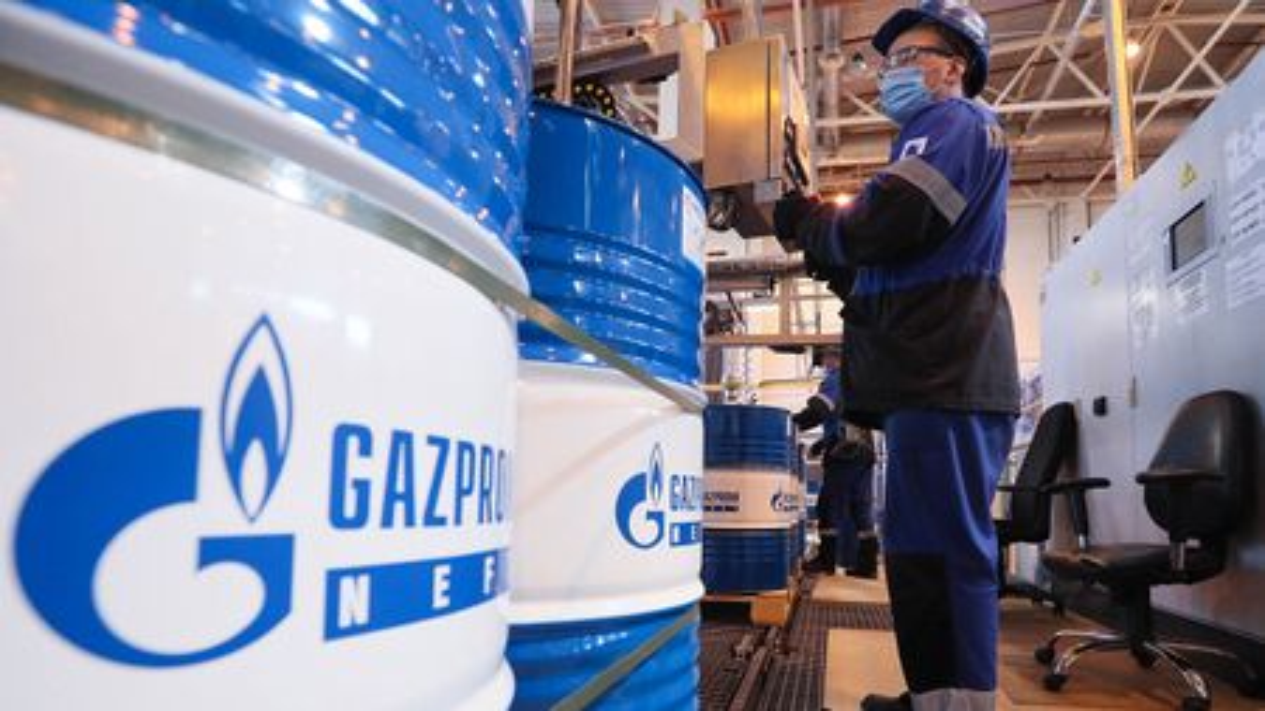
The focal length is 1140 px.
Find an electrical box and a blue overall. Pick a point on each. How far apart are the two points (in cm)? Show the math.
Electrical box: pixel (754, 133), depth ≈ 295.7 cm
Blue overall: pixel (934, 380), depth ≈ 277.8 cm
Offset across the image ≈ 76.0 cm
Depth offset = 295.7 - 277.8 = 17.9 cm
Straight-line distance = √(offset across the image² + depth offset²) = √(76.0² + 17.9²) = 78.1 cm
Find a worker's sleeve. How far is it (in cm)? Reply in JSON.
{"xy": [906, 195], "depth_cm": 275.4}
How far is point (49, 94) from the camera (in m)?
1.142
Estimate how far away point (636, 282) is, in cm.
216.2
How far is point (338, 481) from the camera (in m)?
1.283
